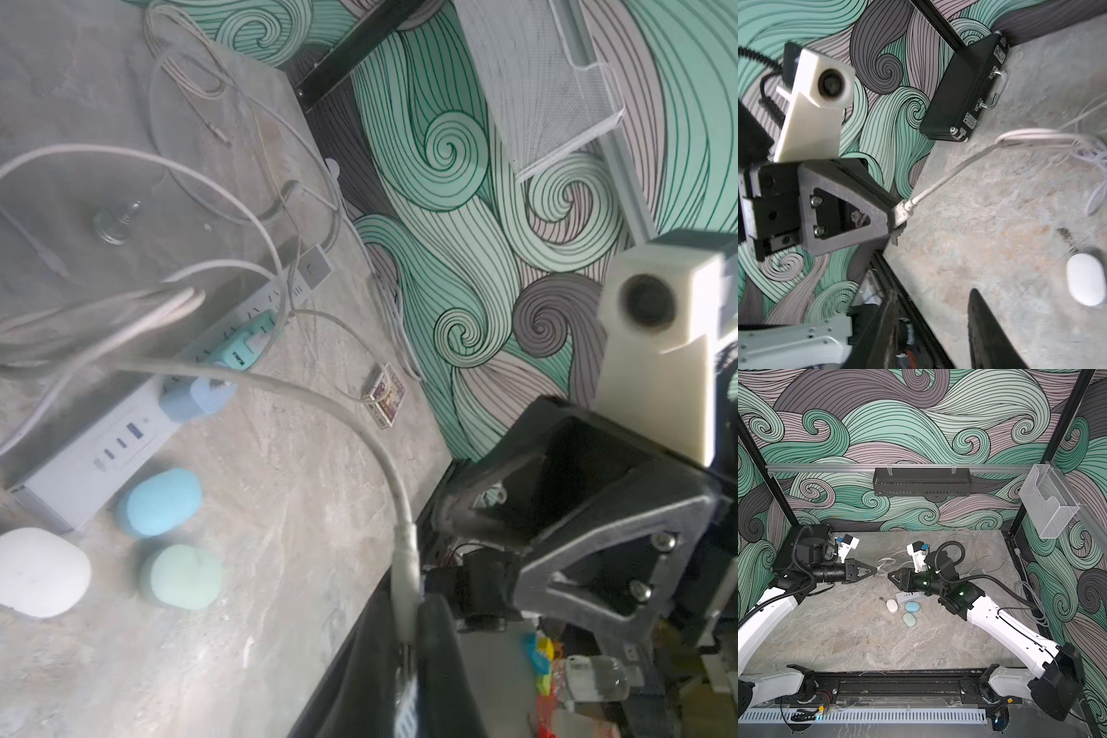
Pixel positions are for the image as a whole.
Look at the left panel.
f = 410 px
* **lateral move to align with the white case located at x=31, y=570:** Left 0.223 metres.
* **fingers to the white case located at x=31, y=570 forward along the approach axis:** 0.111 metres.
